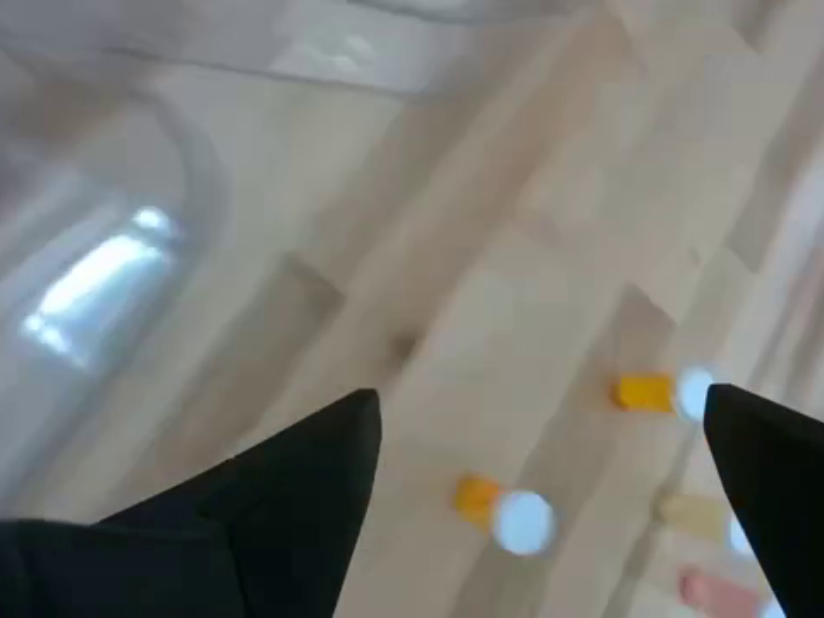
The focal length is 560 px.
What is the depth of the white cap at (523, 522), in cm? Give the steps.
True size ≈ 2.6 cm
Edge pixels: (523, 491), (523, 555)
Size in the image = 555 - 491 = 64 px
Depth = focal length · true size / size in the image = 560 · 2.6 / 64 = 22.8 cm
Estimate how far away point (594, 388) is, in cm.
33.5
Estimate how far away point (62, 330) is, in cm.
22.7
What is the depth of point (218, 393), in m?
0.249
